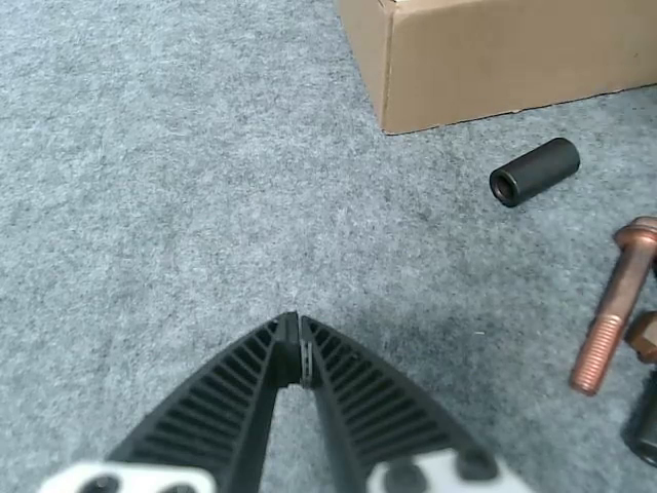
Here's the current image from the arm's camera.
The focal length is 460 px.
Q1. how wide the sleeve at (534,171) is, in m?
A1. 0.02m

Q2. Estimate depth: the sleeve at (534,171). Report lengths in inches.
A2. 8in

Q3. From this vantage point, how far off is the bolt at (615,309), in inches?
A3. 7in

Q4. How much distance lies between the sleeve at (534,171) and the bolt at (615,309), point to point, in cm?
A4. 6cm

